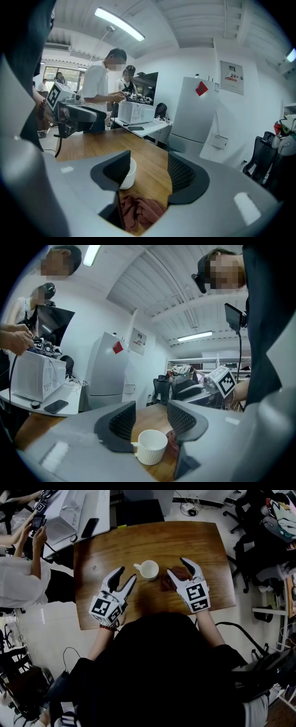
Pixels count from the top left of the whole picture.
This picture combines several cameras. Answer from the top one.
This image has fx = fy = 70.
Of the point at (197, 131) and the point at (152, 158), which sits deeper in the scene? The point at (197, 131)
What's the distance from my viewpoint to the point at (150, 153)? 413 millimetres
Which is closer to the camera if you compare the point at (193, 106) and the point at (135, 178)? The point at (135, 178)
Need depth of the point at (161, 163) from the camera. 340 millimetres
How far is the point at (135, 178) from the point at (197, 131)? 916 millimetres
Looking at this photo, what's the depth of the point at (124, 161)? 78 millimetres
